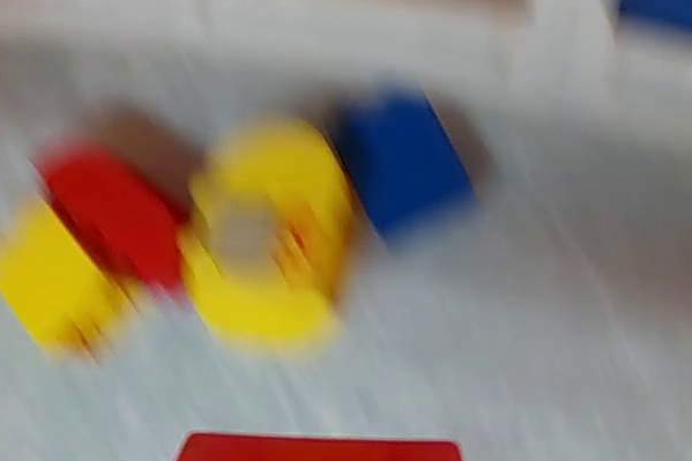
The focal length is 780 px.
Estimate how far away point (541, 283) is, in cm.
22.6
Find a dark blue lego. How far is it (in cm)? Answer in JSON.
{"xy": [401, 162], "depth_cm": 22.8}
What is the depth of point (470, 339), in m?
0.229
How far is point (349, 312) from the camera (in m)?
0.240
